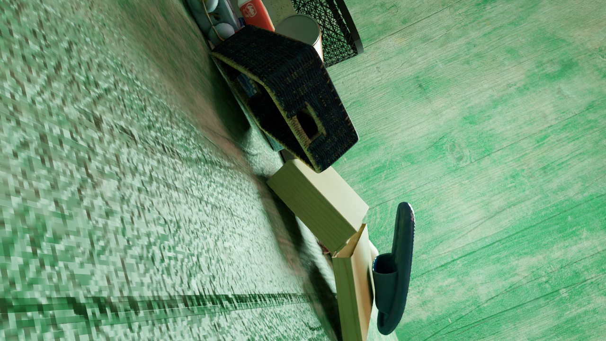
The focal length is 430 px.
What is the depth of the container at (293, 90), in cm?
55.4
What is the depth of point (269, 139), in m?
0.702
